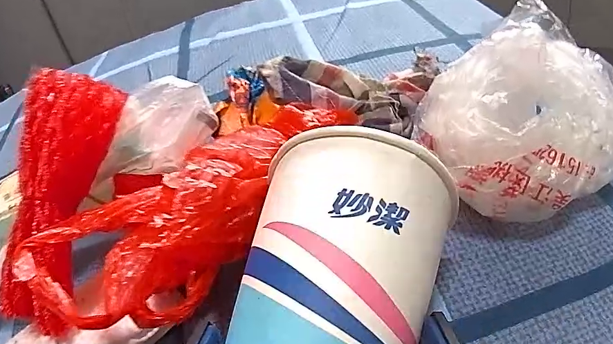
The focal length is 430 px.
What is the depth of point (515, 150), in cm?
14.2
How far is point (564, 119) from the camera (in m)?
0.142
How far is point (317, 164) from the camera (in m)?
0.116
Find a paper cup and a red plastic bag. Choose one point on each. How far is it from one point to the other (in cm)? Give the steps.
Paper cup: at (361, 205), depth ≈ 10.8 cm
Red plastic bag: at (196, 221), depth ≈ 14.1 cm
Difference across the image ≈ 5.2 cm
Depth difference = 14.1 - 10.8 = 3.3 cm
Total distance = √(difference across the image² + depth difference²) = √(5.2² + 3.3²) = 6.2 cm
